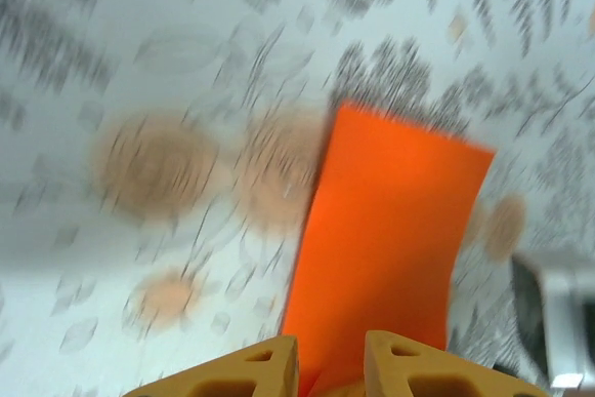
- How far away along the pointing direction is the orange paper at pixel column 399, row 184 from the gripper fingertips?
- 7.9 centimetres.
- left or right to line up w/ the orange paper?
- Right.
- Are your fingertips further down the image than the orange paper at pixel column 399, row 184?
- Yes.
